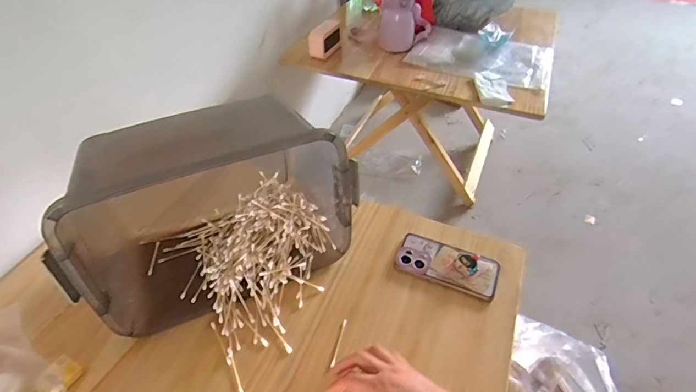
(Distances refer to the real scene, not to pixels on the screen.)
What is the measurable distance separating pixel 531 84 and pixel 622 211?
79.1cm

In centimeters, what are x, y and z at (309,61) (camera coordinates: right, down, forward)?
(-11.7, -41.0, 123.6)

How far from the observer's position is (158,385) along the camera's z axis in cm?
53.2

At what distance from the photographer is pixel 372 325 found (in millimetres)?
595

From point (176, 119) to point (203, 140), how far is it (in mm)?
69

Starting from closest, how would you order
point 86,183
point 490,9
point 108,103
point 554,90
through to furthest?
point 86,183 → point 108,103 → point 490,9 → point 554,90

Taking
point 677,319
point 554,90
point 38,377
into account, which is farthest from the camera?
point 554,90

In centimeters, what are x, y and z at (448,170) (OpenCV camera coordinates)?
(37.4, -9.5, 149.5)

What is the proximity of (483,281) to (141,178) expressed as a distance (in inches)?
20.38

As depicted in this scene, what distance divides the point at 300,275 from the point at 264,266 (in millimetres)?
60

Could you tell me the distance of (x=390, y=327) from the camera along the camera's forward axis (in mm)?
590

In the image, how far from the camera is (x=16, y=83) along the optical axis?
26.38 inches

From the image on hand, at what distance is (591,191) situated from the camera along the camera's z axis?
5.452ft

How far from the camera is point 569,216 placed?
1.569 m

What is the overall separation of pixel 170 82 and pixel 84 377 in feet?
1.948

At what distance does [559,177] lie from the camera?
5.582 feet

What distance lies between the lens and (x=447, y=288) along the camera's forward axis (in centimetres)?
64.4

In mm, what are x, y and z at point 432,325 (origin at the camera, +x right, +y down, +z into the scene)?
(126, 192, 602)

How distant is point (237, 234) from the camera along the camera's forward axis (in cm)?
65.6

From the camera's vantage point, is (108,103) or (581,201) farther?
(581,201)

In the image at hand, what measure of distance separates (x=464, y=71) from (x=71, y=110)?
3.279 feet

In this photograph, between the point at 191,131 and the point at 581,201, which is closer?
the point at 191,131

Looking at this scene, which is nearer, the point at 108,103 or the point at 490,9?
the point at 108,103
